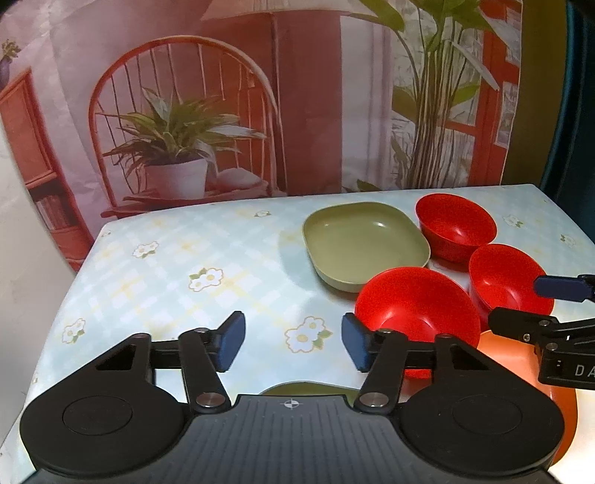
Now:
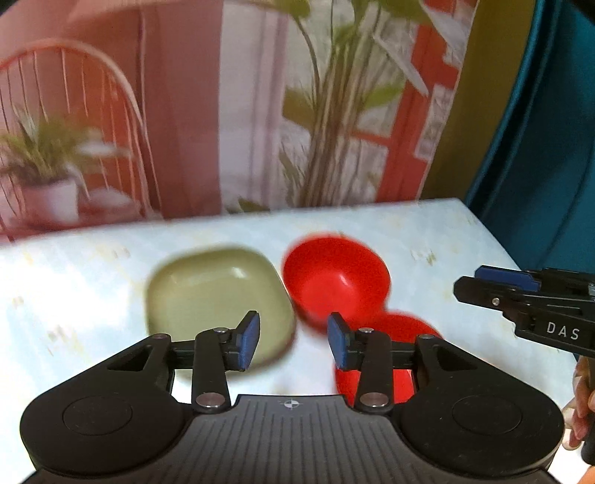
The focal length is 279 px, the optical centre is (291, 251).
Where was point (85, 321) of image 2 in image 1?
[234, 263]
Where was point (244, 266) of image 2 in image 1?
[383, 217]
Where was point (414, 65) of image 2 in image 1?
[485, 65]
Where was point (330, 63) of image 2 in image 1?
[425, 66]
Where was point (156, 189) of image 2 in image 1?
[284, 170]
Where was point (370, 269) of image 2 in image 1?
[478, 219]
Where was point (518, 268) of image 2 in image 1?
[588, 237]
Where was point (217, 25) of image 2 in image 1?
[337, 33]
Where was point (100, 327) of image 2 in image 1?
[252, 267]
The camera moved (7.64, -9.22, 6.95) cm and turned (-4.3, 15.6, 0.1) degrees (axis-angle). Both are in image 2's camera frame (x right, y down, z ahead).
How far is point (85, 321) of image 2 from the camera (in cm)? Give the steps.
In image 1: (234, 263)
Lens distortion: too large to triangulate
Depth ≈ 25.6 cm
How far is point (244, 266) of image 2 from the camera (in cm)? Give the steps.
In image 1: (383, 217)
Lens distortion: small
Corrected for the turn = (383, 217) rotated by (4.3, -15.6, -0.1) degrees = (304, 198)
Parallax in y = 198 − 266 = -68 px
Pixels from centre = 198 − 251 = -53 px
Depth = (focal length × move down − pixels from centre × move ahead) / parallax = (279 × (-9.22) − (-53) × 6.95) / (-68) = (-2572.38 − (-368.35)) / (-68) = -2204.03 / (-68) = 32.4 cm
